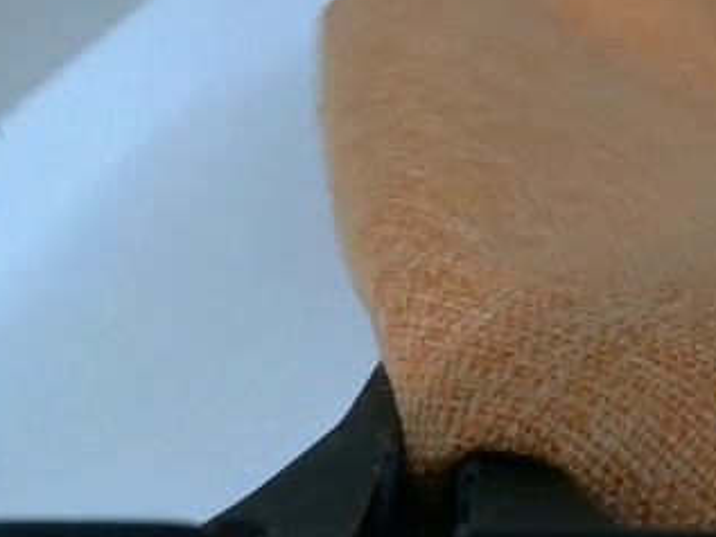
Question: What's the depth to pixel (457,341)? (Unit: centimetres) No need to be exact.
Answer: 12 centimetres

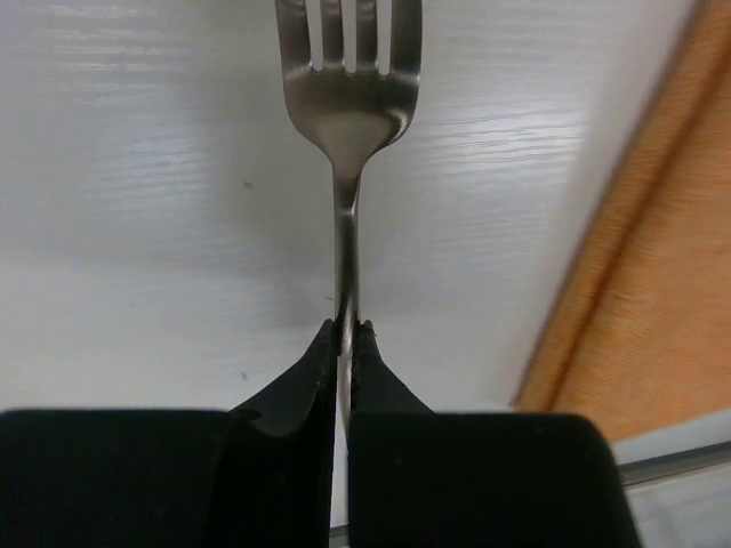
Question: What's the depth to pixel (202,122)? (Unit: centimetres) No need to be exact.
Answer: 11 centimetres

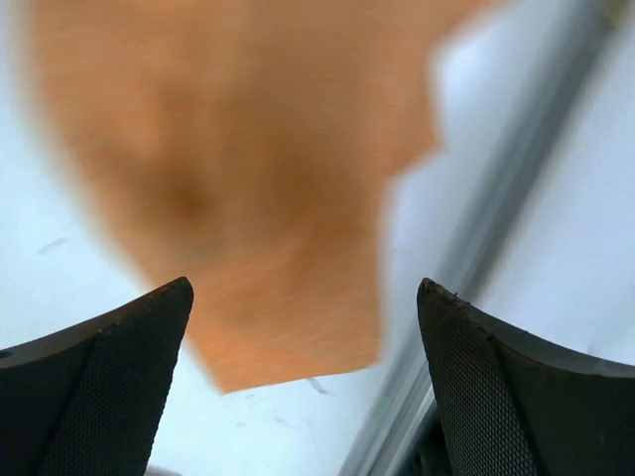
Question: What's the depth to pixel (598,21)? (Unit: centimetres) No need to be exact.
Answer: 30 centimetres

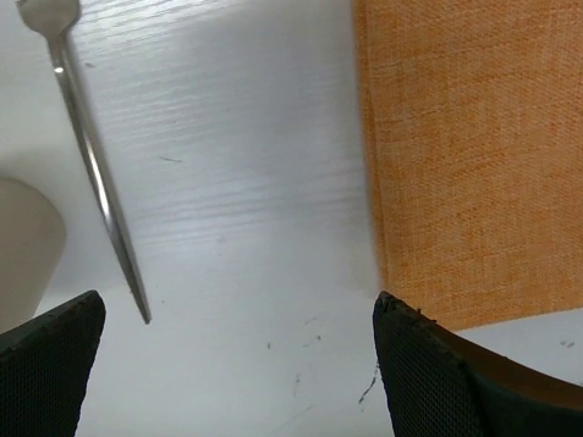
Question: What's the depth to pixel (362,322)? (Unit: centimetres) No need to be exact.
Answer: 30 centimetres

